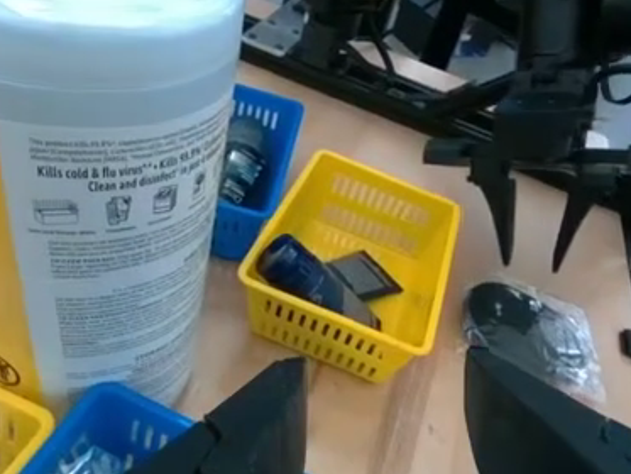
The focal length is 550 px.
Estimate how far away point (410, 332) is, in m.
0.352
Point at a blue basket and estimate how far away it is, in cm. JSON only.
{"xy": [117, 420], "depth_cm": 23.6}
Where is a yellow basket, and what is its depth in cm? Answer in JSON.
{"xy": [351, 209], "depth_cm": 41.5}
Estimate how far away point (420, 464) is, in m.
0.311
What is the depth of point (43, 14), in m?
0.127
